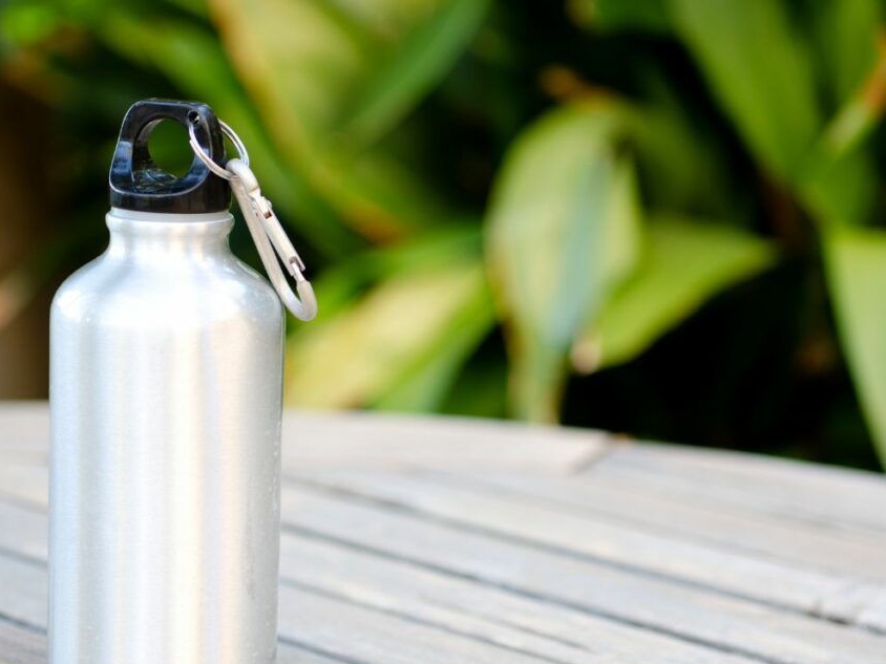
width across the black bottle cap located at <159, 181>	3.5cm
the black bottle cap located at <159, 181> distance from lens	64.4cm
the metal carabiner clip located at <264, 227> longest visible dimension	6.6cm
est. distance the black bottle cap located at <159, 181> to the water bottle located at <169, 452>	7.7cm
